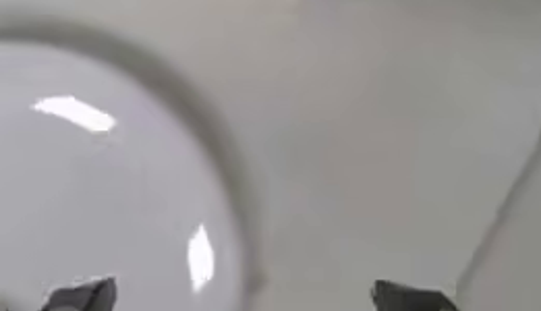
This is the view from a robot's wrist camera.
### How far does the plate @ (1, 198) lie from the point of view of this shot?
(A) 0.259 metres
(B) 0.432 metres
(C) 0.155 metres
B

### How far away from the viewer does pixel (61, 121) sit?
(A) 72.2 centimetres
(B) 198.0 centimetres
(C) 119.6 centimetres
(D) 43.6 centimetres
D

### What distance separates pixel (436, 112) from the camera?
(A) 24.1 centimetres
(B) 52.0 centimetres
B

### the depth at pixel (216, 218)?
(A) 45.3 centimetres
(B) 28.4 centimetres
A

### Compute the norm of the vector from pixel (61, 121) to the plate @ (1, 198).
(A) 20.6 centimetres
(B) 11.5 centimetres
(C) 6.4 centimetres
C

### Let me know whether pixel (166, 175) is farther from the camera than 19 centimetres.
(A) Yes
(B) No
A

